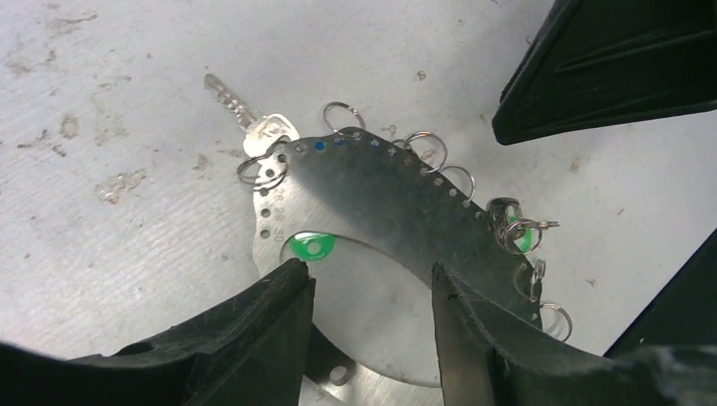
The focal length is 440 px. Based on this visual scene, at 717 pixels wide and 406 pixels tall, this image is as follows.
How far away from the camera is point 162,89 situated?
208 mm

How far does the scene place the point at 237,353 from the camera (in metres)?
0.080

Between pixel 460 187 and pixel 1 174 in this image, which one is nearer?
pixel 1 174

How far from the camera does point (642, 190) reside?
10.57 inches

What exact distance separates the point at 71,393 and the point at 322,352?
6.71 inches

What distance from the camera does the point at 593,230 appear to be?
25.5 centimetres

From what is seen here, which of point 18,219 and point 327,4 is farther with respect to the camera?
point 327,4

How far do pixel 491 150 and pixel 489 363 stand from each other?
0.198m

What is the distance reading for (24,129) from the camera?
19.2 cm

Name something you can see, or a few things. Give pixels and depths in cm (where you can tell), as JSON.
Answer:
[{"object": "keyring", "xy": [392, 188]}, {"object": "plain silver key", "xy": [262, 131], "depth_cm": 21.6}]

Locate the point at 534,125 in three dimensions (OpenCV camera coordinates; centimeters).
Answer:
(7.1, -3.1, 17.3)

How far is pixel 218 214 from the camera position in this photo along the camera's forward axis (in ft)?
0.675

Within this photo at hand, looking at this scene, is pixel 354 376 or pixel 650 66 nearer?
pixel 650 66

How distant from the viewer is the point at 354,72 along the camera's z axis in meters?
0.232

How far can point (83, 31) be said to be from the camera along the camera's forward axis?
0.204 metres

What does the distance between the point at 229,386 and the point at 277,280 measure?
46 millimetres

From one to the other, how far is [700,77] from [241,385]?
162 mm

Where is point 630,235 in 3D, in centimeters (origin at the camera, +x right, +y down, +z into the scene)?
(17.0, 2.0, 26.1)
